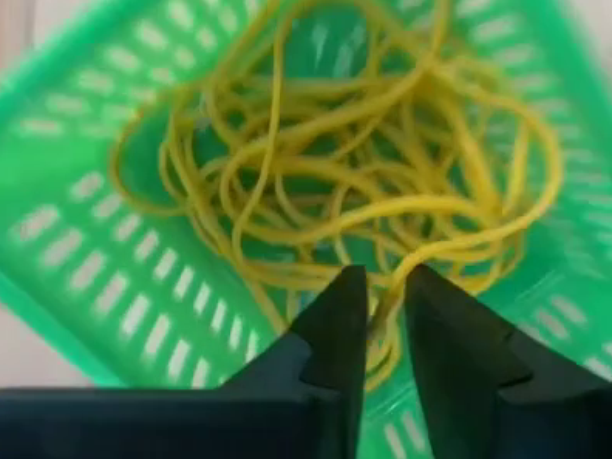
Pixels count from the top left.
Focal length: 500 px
**Question:** The green basket at column 50, row 184 - up or down from the gripper's centerline in the wrist image? Reply in plain English.
**Answer:** Should be up.

**Question:** left/right distance from the fingertips to the green basket at column 50, row 184
Reply in plain English.
**Answer:** 0.076 m to the left, more or less.

**Question:** How far is the green basket at column 50, row 184 in front of your fingers, counting only the direction they point? Reply in plain English.
**Answer:** Close to 0.008 m.

